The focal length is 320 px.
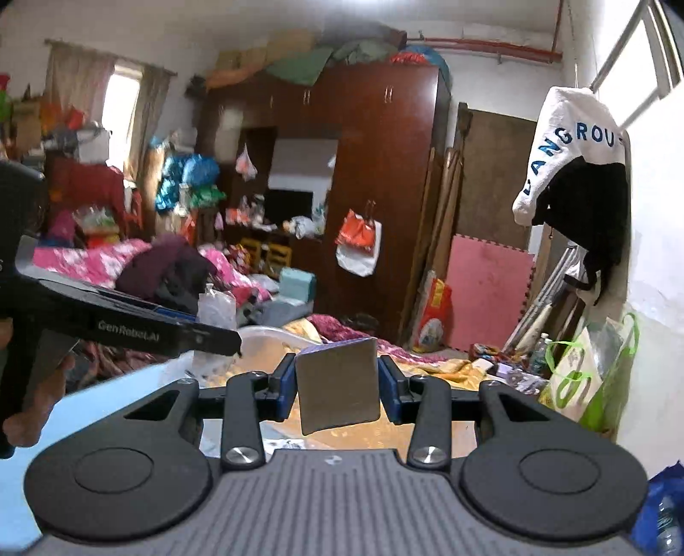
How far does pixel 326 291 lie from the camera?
2.672 meters

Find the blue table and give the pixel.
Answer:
(107, 402)

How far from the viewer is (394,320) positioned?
2.443 metres

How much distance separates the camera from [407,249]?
7.638 ft

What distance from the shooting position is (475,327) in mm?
2523

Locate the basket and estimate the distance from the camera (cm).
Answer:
[274,338], 38.6 cm

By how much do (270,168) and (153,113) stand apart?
5.453ft

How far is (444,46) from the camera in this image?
2.234m

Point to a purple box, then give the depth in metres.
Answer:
(338, 391), 0.118 metres

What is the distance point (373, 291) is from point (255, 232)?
51.08 inches

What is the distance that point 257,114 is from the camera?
9.073 feet

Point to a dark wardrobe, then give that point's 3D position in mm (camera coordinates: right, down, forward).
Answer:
(376, 193), at (290, -725, 2369)

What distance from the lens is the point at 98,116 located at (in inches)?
89.92

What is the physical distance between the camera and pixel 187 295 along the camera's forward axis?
1021mm

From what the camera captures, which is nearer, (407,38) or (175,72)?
(407,38)

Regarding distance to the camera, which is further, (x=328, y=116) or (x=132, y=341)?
(x=328, y=116)

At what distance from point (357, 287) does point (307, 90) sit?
1835mm

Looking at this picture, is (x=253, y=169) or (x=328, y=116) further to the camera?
(x=253, y=169)

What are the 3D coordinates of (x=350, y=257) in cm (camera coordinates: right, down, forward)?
(9.1, -23.3, 248.8)

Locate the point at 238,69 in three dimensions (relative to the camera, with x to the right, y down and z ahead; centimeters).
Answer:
(-109.3, -237.1, 276.3)

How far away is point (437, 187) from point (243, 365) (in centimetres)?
240.7
